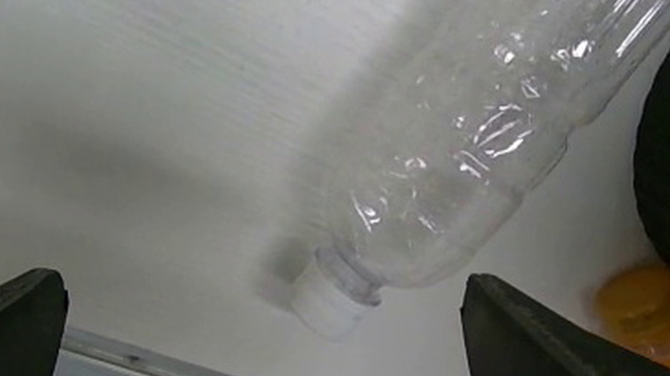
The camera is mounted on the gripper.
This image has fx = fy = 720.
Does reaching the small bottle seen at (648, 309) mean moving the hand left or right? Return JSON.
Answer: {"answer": "right"}
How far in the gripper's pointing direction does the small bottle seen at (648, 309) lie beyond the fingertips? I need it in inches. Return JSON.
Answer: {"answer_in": 3.4}
